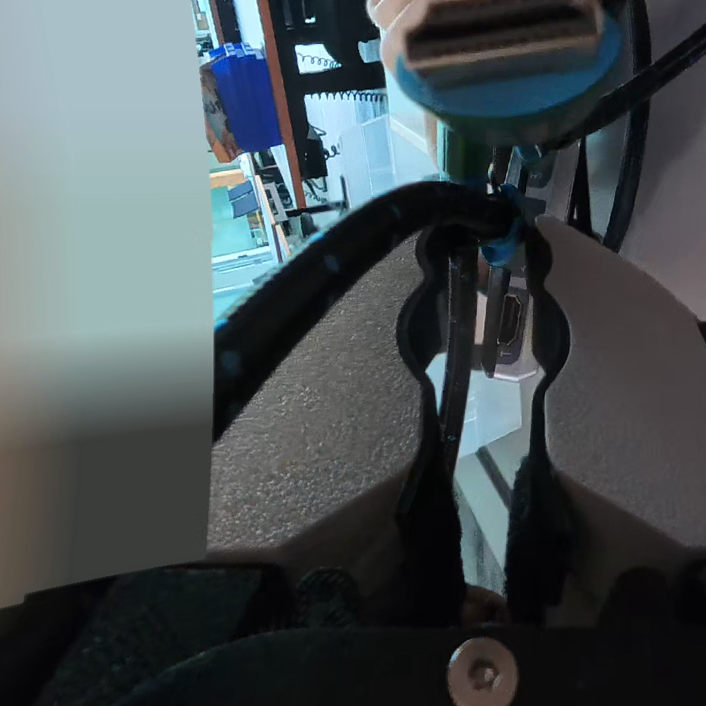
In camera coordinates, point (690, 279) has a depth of 27.1 centimeters.
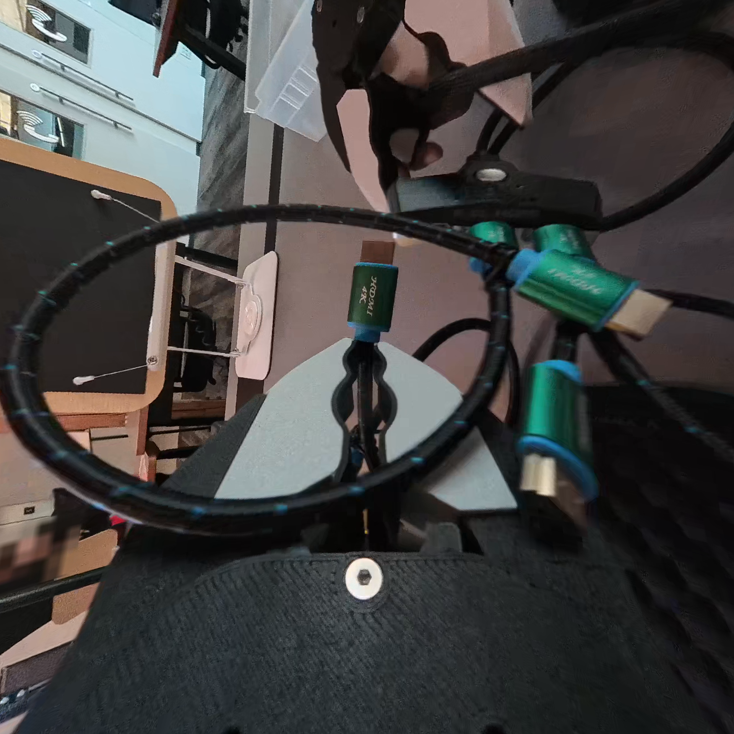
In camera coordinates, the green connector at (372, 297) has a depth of 12.7 centimeters.
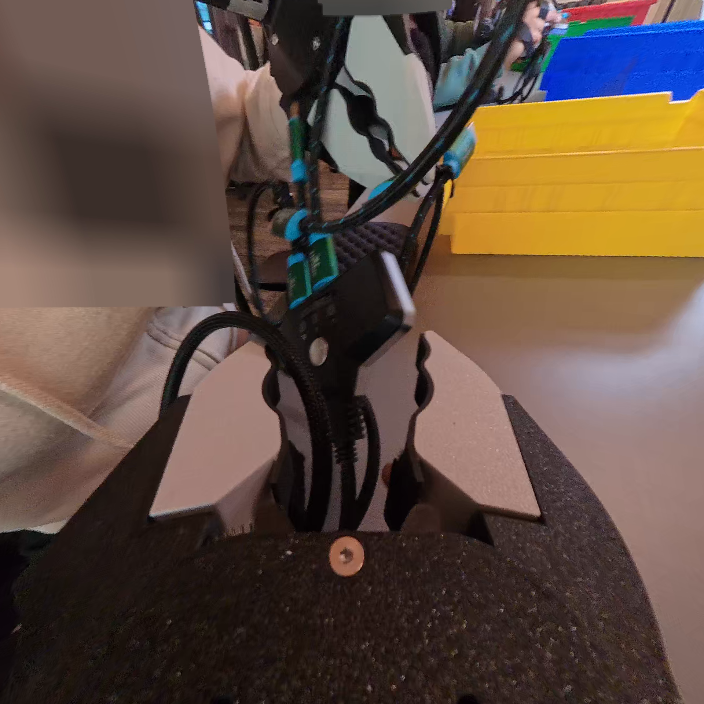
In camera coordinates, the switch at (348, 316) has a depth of 10.8 centimeters.
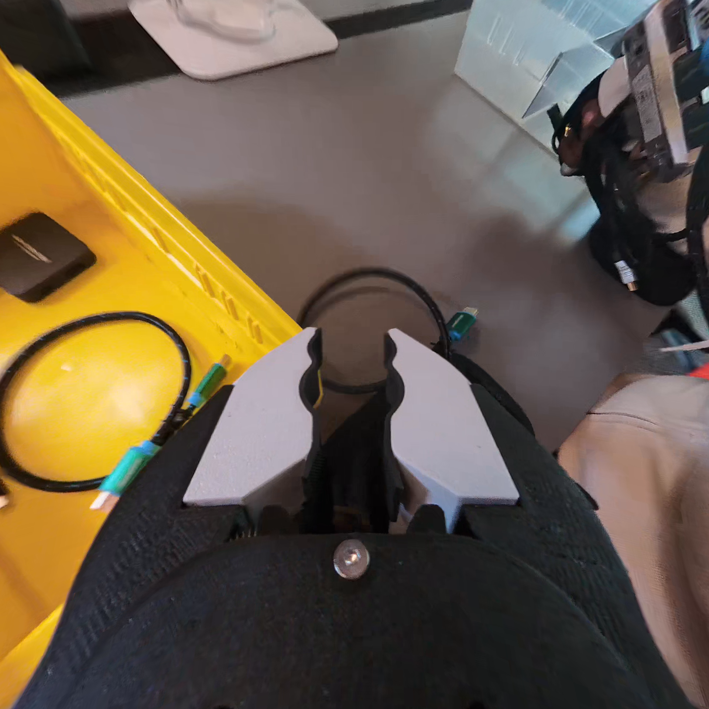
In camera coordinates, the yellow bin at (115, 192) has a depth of 19.2 centimeters.
